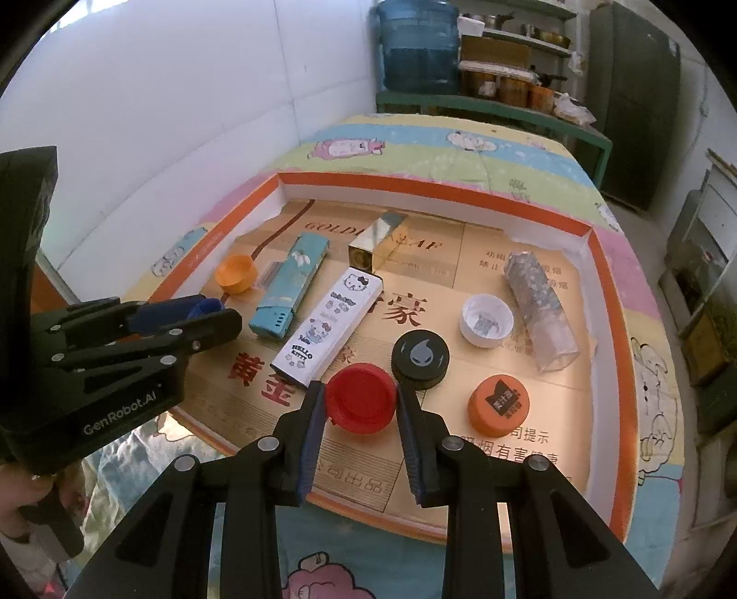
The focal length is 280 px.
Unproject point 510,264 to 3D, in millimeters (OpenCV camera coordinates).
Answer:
(97, -34, 169)

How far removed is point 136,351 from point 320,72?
0.615 m

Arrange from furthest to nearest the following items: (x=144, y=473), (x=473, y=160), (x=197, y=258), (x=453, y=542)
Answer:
(x=473, y=160) > (x=197, y=258) > (x=144, y=473) > (x=453, y=542)

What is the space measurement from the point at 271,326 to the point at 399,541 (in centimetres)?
13.0

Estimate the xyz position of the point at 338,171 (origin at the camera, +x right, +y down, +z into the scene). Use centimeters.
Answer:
(-3.0, -17.5, 31.4)

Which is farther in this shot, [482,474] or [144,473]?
[144,473]

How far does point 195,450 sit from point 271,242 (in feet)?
0.534

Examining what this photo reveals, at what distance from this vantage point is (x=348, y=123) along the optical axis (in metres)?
0.491

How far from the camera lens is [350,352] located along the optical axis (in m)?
0.154

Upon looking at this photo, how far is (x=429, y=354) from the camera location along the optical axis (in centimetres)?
13.6

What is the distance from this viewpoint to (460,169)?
30.0cm

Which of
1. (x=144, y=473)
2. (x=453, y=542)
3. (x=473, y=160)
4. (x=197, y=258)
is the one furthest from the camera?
(x=473, y=160)

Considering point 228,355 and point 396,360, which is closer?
point 396,360

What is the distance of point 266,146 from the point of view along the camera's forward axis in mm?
370

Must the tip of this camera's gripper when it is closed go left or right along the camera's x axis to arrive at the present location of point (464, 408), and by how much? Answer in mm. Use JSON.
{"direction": "right", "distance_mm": 49}

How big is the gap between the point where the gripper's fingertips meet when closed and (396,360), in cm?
2.2

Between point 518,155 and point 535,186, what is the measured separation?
0.122 m

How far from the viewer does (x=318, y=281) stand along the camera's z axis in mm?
185

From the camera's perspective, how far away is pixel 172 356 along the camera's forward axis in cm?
9.2

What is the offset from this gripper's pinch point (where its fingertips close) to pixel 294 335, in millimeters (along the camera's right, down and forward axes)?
(-39, -26, 21)

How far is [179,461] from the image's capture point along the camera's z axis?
6.3 centimetres

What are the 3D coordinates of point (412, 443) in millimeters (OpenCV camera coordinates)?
(16, 40, 83)

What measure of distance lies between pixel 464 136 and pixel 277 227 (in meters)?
0.374

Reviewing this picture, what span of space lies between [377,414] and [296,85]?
54.0 centimetres

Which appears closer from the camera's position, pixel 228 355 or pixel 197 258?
pixel 228 355

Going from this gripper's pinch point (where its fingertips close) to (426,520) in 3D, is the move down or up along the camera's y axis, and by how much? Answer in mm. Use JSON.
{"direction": "down", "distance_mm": 54}

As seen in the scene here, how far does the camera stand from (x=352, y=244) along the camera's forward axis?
0.177 metres
